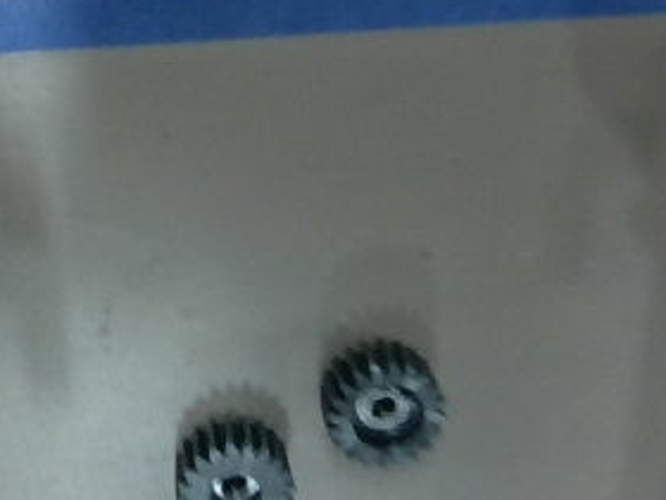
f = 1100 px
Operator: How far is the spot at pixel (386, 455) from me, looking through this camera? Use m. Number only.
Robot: 0.205
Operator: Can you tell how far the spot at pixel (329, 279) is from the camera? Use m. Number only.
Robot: 0.201
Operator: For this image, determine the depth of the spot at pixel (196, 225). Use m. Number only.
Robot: 0.193
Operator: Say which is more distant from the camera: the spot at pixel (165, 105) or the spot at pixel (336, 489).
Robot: spot at pixel (336, 489)
